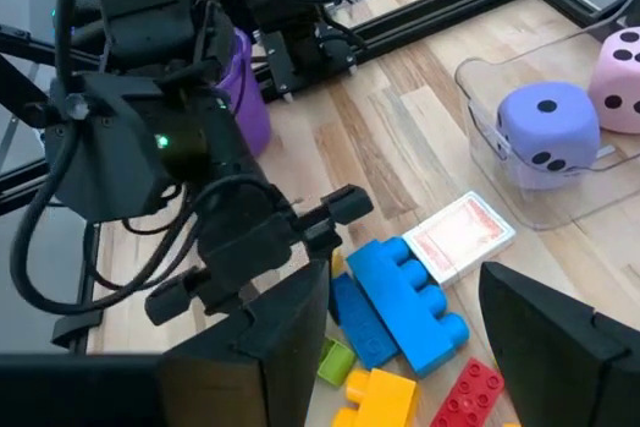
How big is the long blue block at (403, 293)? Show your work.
Actual size ≈ 12.9 cm
Endpoints: (370, 243), (447, 359)
Apparent size = √((447 - 370)² + (359 - 243)²) = 139 px
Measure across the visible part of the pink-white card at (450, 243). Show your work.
Actual size ≈ 8.9 cm
Endpoints: (423, 262), (496, 213)
Apparent size = √((496 - 423)² + (262 - 213)²) = 88 px
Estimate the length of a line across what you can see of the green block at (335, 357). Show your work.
Actual size ≈ 3.3 cm
Endpoints: (325, 379), (342, 344)
Apparent size = √((342 - 325)² + (379 - 344)²) = 39 px
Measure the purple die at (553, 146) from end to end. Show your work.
Actual size ≈ 10.2 cm
Endpoints: (538, 83), (562, 183)
Apparent size = √((562 - 538)² + (183 - 83)²) = 103 px
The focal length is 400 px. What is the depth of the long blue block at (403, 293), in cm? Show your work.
Depth = focal length × actual size / apparent size = 400 × 12.9 / 139 = 37.1 cm
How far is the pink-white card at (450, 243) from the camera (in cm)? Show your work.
Depth = focal length × actual size / apparent size = 400 × 8.9 / 88 = 40.5 cm
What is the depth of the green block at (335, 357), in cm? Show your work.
Depth = focal length × actual size / apparent size = 400 × 3.3 / 39 = 33.8 cm
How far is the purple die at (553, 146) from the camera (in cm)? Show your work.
Depth = focal length × actual size / apparent size = 400 × 10.2 / 103 = 39.6 cm
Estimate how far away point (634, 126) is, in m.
0.413
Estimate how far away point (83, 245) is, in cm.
51.6
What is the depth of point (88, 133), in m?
0.205
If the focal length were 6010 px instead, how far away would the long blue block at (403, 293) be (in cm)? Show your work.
Depth = focal length × actual size / apparent size = 6010 × 12.9 / 139 = 557.8 cm
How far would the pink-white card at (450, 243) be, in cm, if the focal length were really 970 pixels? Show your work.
Depth = focal length × actual size / apparent size = 970 × 8.9 / 88 = 98.1 cm
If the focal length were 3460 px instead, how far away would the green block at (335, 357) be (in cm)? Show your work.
Depth = focal length × actual size / apparent size = 3460 × 3.3 / 39 = 292.8 cm
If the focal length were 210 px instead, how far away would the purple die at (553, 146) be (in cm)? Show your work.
Depth = focal length × actual size / apparent size = 210 × 10.2 / 103 = 20.8 cm
